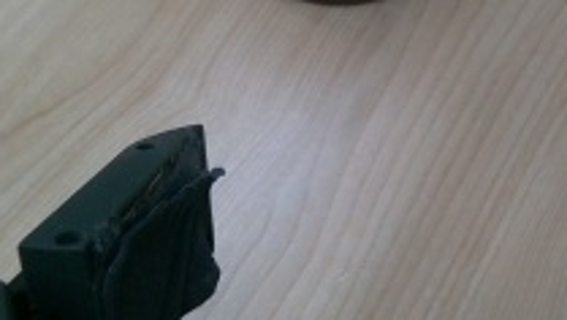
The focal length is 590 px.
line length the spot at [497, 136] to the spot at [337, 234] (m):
0.07
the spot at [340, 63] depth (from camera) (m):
0.23
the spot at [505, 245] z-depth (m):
0.21
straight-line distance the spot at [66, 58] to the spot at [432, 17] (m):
0.15
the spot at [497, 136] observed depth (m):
0.22
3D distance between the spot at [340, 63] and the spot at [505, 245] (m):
0.10
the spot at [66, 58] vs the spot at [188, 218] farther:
spot at [66, 58]
